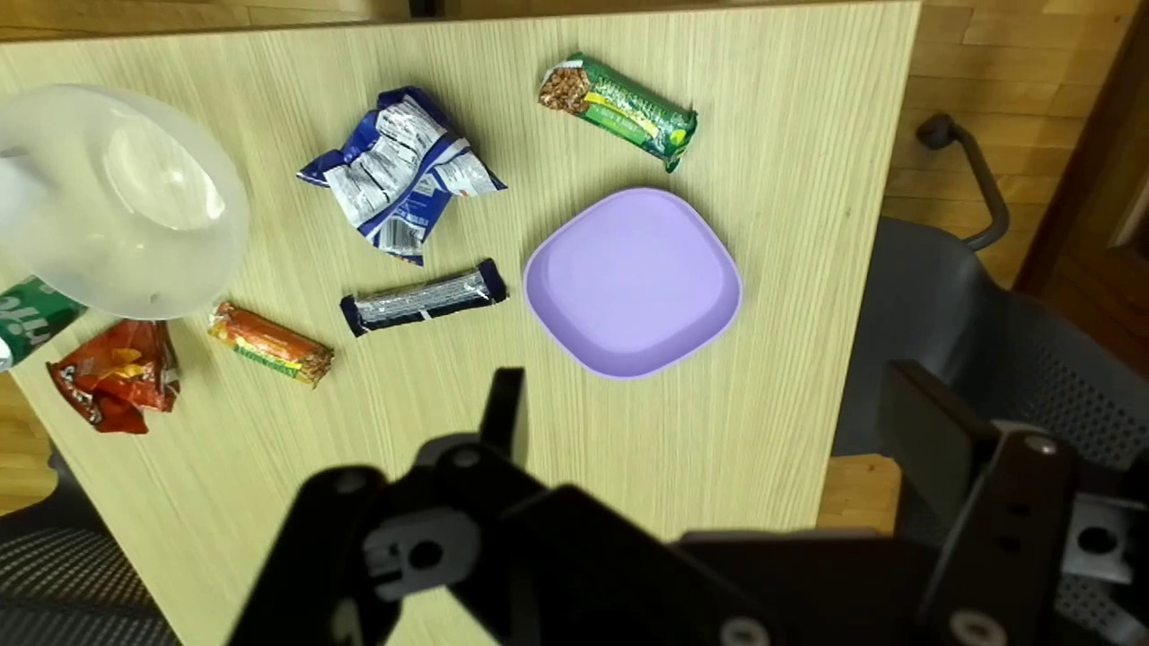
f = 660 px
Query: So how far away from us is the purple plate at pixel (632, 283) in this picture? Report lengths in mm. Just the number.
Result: 641
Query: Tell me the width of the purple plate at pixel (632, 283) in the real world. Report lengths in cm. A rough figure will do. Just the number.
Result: 18
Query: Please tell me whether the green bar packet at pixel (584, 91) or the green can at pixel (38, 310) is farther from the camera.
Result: green can
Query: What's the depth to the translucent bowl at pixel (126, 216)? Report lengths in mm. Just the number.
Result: 612
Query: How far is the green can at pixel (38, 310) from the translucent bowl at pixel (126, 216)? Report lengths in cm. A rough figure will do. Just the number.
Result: 12
